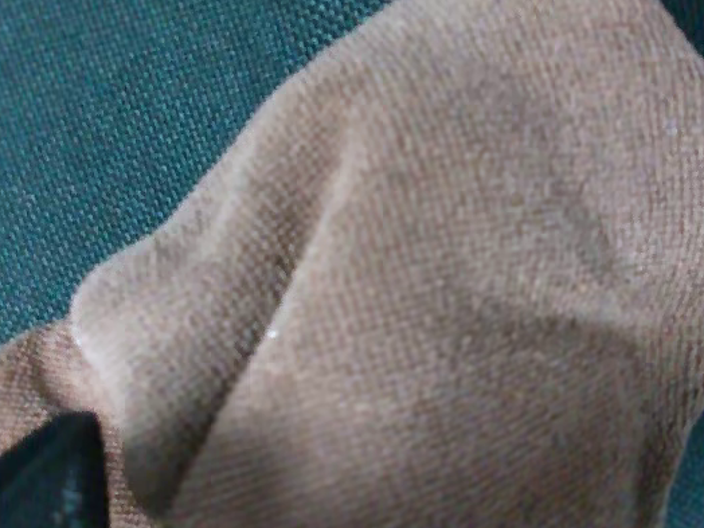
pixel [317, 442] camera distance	4 in
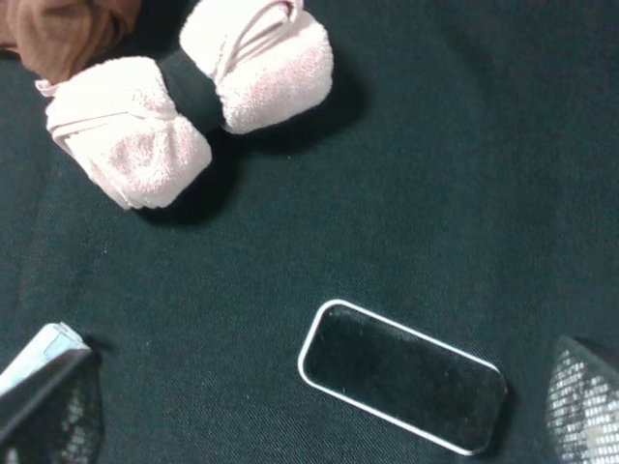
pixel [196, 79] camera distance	15 in
